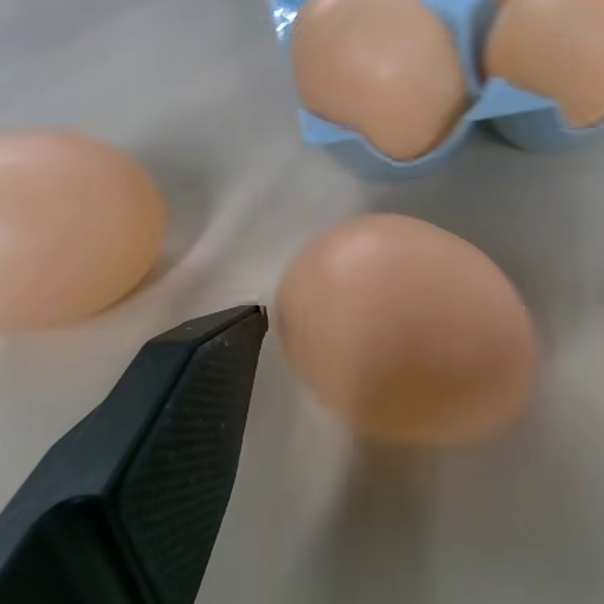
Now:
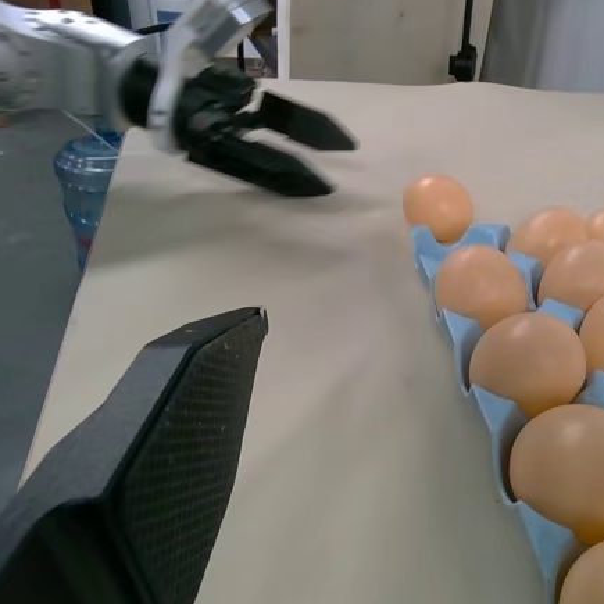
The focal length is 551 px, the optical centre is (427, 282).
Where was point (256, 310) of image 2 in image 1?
on the gripper
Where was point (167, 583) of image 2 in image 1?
on the gripper
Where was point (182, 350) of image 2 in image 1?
on the gripper
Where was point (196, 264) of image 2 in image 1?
out of view
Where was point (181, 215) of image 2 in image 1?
out of view
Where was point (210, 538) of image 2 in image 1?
on the gripper
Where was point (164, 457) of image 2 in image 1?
on the gripper
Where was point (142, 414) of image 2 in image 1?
on the gripper
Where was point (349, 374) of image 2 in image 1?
out of view
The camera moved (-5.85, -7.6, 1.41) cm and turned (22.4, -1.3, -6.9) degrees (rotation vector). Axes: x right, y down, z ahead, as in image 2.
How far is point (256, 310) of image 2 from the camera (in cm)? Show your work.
Same point in image 1: it moves with the camera, so can't triangulate
Depth ≈ 9.8 cm
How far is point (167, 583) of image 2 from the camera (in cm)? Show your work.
Same point in image 1: it moves with the camera, so can't triangulate
Depth ≈ 6.4 cm
